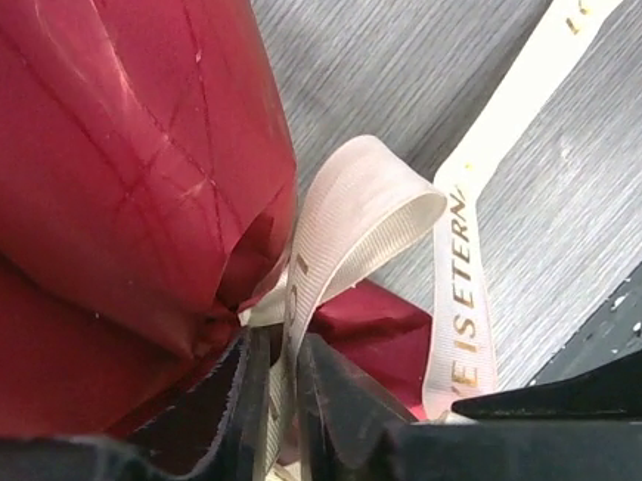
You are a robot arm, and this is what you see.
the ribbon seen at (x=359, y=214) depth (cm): 13.0
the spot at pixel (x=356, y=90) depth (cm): 19.1
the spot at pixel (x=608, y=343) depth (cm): 31.1
